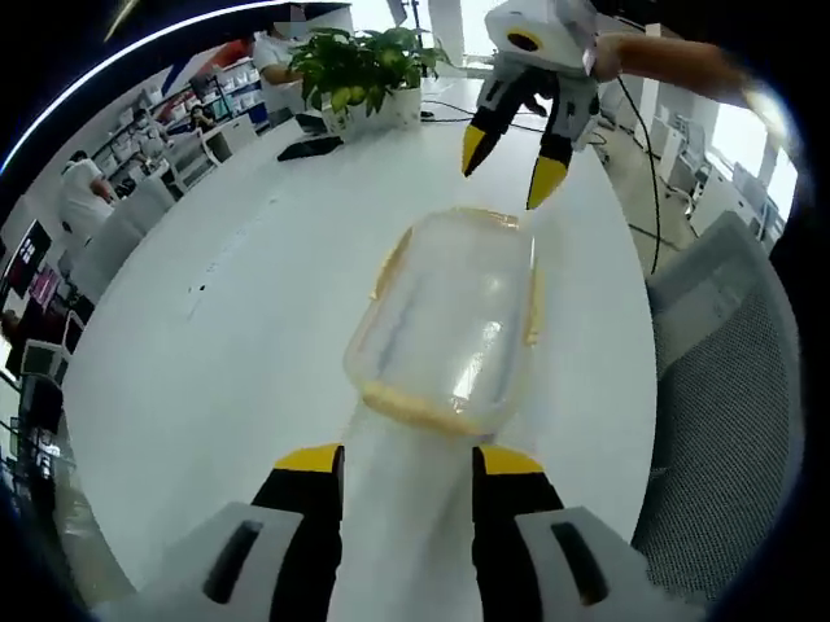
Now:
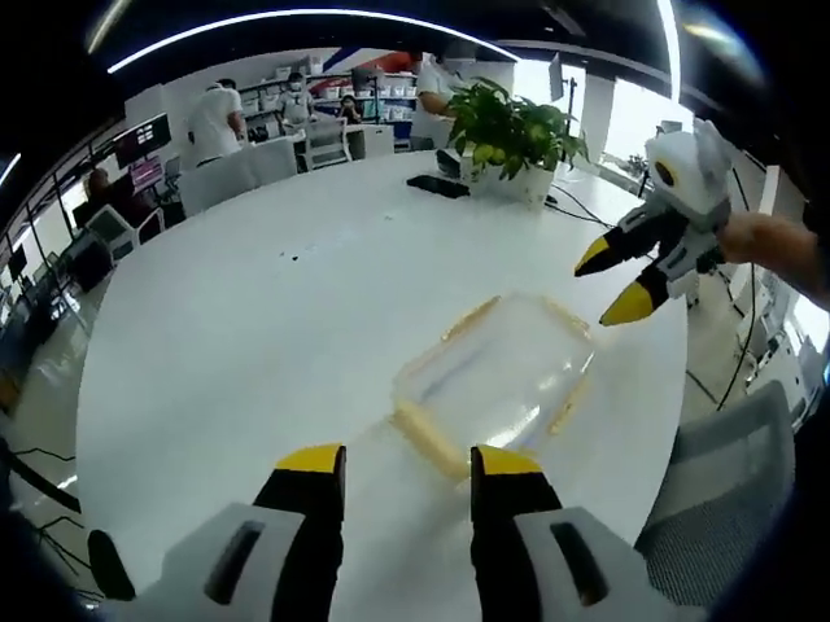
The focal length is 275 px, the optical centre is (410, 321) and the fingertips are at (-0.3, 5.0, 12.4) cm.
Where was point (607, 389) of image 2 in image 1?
[561, 268]
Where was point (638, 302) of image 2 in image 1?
[552, 174]
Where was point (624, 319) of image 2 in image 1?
[545, 194]
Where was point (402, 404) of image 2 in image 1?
[366, 387]
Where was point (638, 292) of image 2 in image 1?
[548, 164]
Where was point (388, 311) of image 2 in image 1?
[309, 292]
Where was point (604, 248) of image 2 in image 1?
[482, 135]
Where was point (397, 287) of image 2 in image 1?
[307, 264]
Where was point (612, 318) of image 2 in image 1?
[536, 199]
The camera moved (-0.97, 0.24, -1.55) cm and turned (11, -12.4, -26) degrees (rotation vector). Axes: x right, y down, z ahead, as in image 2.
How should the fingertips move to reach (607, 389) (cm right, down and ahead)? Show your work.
In image 1: (561, 268)
Lens distortion: too large to triangulate
Estimated depth ≈ 25.3 cm
Right of the camera ≈ 23.1 cm
Down from the camera ≈ 8.0 cm
Offset = (right, down, depth) − fingertips = (23.1, 8.0, 25.3) − (-0.3, 5.0, 12.4) = (23.4, 3.0, 12.9) cm
Between the fingers? no
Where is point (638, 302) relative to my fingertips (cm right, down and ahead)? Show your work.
In image 1: (552, 174)
Lens distortion: too large to triangulate
Estimated depth ≈ 15.6 cm
Right of the camera ≈ 17.6 cm
Down from the camera ≈ -1.5 cm
Offset = (right, down, depth) − fingertips = (17.6, -1.5, 15.6) − (-0.3, 5.0, 12.4) = (17.9, -6.5, 3.2) cm
Between the fingers? no
